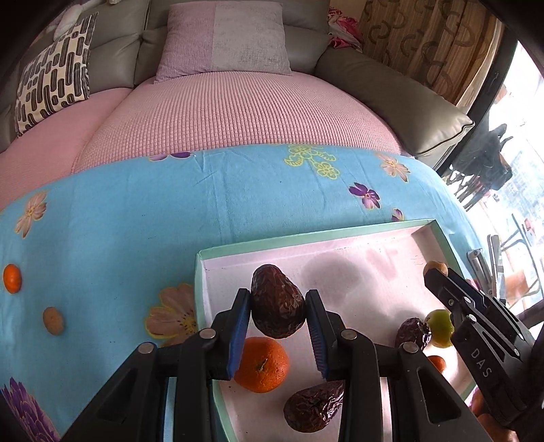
Query: Quick one: depth of the shallow tray at (306, 238)? Report lengths in millimetres. Digits only.
Result: 169
Query: Estimate the camera's range to the green fruit at (440, 328). Report lengths in millimetres. Digits only.
Result: 141
Query: Determine whether the surface at (295, 191) is positioned at a distance of less than 100 millimetres from the camera. (yes/no)
Result: No.
Query: How far off is the orange mandarin at (261, 364) from whoever took this picture? Report lengths in millimetres. Digits only.
Result: 107
